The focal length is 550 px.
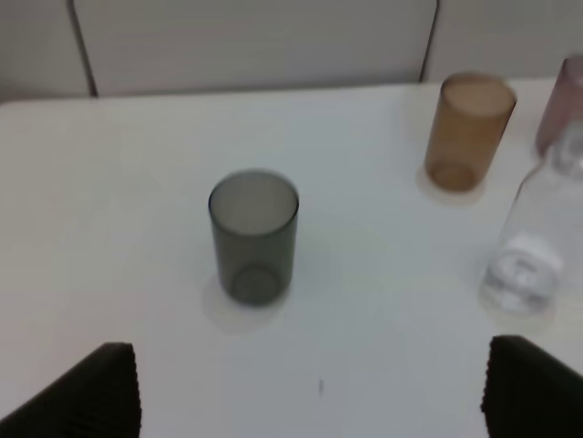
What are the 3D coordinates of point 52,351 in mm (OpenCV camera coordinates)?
(-185, 107, 435)

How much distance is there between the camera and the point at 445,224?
54.0 centimetres

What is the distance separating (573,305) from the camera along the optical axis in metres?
0.475

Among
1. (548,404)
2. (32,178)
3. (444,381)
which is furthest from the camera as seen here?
(32,178)

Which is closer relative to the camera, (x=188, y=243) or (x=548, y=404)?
(x=548, y=404)

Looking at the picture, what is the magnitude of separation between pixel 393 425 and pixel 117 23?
500 mm

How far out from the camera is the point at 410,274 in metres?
0.494

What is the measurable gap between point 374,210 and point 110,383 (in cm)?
46.5

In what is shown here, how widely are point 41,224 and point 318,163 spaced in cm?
28.2

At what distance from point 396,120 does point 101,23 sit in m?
0.352

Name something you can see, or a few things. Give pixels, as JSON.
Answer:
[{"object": "grey cup", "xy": [253, 235]}, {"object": "amber cup", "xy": [469, 132]}, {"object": "bottle", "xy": [537, 239]}]

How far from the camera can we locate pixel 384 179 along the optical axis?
22.97 inches

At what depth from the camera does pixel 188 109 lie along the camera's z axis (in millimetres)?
663

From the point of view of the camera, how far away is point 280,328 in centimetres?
45.1

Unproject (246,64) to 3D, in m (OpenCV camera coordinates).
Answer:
(-0.053, -0.179, 0.665)

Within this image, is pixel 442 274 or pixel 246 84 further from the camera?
pixel 246 84

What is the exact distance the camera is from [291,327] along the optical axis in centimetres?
45.1

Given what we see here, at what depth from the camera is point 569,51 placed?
693 mm
